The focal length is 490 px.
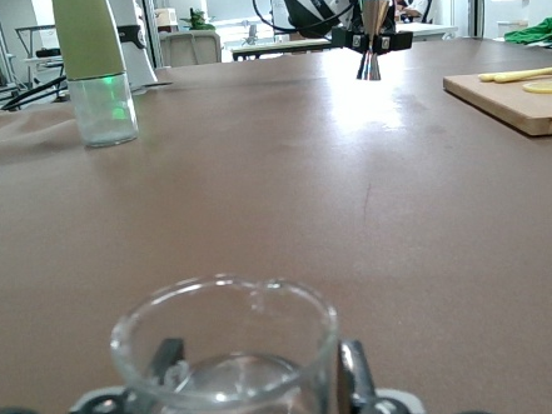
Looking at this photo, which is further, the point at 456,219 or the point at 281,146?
the point at 281,146

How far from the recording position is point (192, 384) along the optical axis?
16.0 centimetres

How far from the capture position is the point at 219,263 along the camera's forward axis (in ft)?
0.880

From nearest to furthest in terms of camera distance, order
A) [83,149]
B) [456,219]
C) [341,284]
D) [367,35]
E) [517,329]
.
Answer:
[517,329] → [341,284] → [456,219] → [83,149] → [367,35]

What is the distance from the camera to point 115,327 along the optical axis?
0.704 feet

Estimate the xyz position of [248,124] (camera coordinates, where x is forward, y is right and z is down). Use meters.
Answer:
(0.630, -0.035, -0.108)

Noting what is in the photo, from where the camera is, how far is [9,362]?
8.11 inches

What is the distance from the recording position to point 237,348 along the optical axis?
185 mm

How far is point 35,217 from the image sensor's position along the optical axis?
377mm

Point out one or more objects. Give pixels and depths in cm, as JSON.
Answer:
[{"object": "cup", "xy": [225, 379], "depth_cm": 16.2}]

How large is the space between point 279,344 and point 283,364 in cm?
1.2

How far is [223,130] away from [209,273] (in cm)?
37.9

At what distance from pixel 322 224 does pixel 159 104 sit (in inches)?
26.75

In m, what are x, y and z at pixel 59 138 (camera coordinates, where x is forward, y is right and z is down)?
(0.667, -0.295, -0.095)

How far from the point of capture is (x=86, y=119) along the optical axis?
23.26 inches

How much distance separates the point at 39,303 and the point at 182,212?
124mm

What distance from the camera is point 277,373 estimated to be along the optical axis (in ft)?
0.545

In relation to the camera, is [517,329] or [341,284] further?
[341,284]
